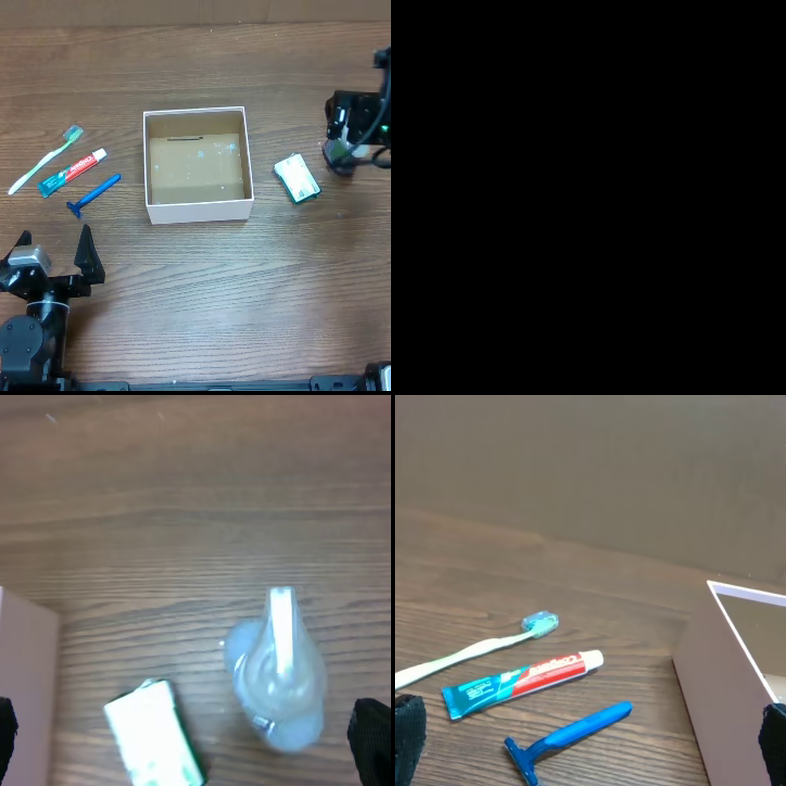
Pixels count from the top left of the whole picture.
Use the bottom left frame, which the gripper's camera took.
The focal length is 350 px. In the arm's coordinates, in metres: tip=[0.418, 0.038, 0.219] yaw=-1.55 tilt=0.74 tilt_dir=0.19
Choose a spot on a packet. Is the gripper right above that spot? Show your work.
Packet: pixel (156, 734)
Where the gripper would land: (215, 703)
Error right in the image: about -0.045 m
Error up in the image: about -0.023 m
Image right, in the arm's axes = (cos(yaw), sin(yaw)) = (cos(-1.55), sin(-1.55)) = (0.021, -1.000)
Image up, in the arm's axes = (-sin(yaw), cos(yaw)) = (1.000, 0.021)
Move = error right * image right + error up * image up = -0.045 * (0.021, -1.000) + (-0.023) * (1.000, 0.021) = (-0.024, 0.045) m
Goal = tip + move = (0.418, 0.038) + (-0.024, 0.045) = (0.394, 0.083) m
Length of the move = sqrt((-0.024)^2 + 0.045^2) = 0.051 m
Lined up (within 0.02 m)? 0.051 >= 0.02, so no
